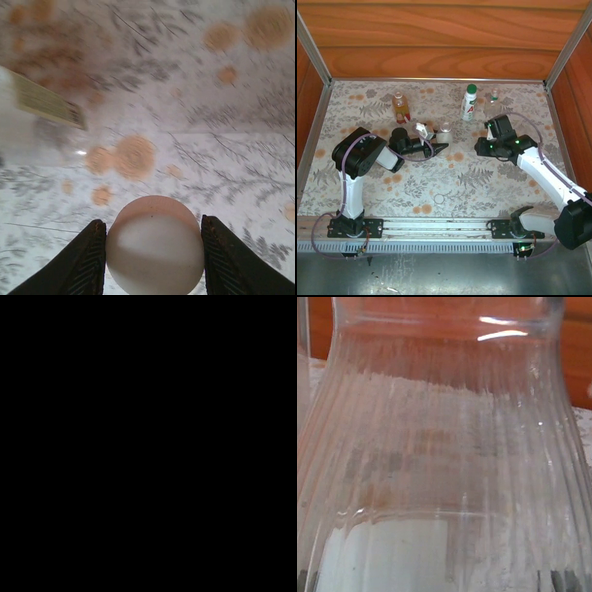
Could you estimate how far the point at (314, 575) is from the camera (cm)? Number only.
=> 6.1
what is distance of the point at (420, 465) to the camera
Use cm. Number only.
=> 7.0
Distance between the point at (420, 465) and the point at (377, 454) please
Use cm. Number only.
=> 0.8
